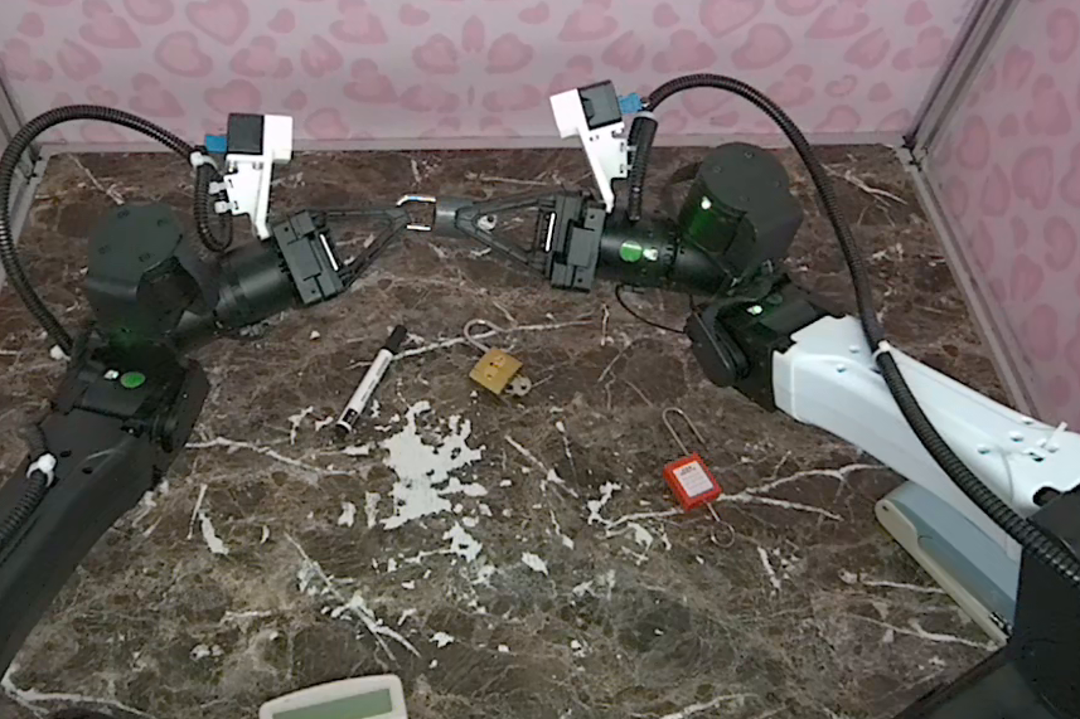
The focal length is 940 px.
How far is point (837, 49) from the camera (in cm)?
115.4
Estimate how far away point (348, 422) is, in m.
0.965
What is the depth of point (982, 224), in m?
1.164
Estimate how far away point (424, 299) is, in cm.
108.0
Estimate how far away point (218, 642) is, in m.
0.839
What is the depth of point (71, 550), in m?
0.521
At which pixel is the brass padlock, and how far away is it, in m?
(497, 369), 1.001 m
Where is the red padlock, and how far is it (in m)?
(691, 480), 0.920 m
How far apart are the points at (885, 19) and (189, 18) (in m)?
0.830
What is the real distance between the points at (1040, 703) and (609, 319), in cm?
60.1
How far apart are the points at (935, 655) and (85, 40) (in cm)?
110.0
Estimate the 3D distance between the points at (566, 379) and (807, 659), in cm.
33.6
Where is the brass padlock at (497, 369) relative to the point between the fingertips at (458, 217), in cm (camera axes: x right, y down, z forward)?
5.2, 15.9, 30.1
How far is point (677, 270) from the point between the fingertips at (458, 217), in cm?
16.2
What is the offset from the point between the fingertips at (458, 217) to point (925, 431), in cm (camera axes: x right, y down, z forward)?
24.0, 11.5, -20.1
